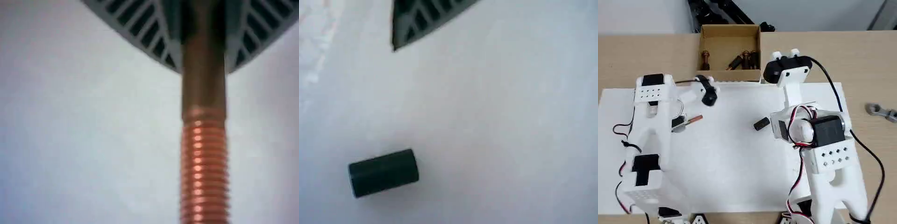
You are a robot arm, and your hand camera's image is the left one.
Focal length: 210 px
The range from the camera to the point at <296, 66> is 6.5in.
